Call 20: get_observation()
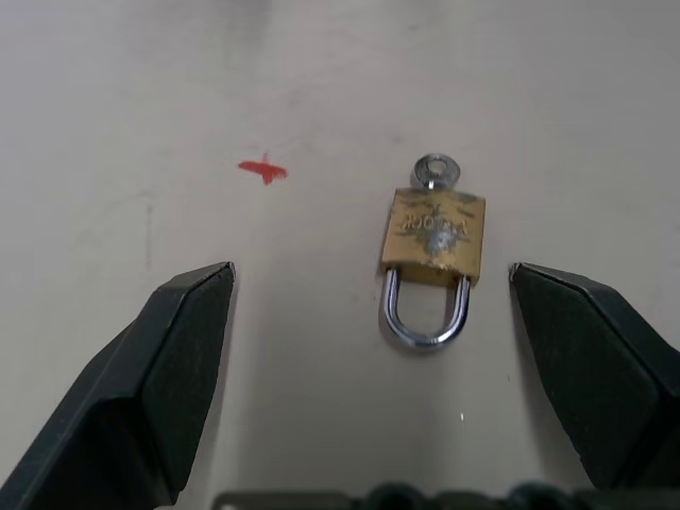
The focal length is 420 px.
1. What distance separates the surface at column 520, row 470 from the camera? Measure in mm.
It's 84 mm away.
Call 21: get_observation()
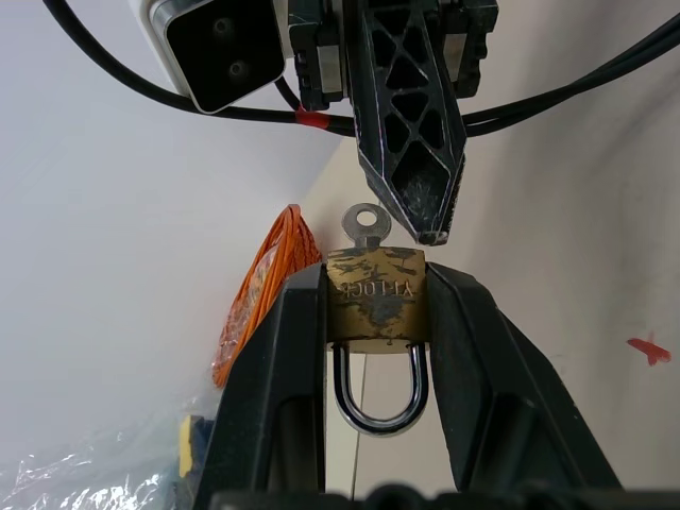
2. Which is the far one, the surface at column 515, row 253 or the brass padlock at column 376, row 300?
The surface at column 515, row 253 is farther.
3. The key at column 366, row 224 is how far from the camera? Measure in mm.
About 107 mm from the camera.
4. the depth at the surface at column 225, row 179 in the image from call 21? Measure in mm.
Close to 776 mm.
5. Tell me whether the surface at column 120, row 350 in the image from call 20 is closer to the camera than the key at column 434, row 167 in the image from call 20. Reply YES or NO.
YES.
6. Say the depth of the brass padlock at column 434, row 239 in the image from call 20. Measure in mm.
Somewhere near 99 mm.
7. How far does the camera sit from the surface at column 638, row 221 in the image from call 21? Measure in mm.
About 173 mm.
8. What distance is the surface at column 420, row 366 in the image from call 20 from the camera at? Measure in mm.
Maybe 94 mm.
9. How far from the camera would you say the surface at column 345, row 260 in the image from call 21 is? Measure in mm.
97 mm, roughly.
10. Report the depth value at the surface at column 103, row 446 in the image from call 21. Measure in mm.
The surface at column 103, row 446 in the image from call 21 sits about 488 mm away.
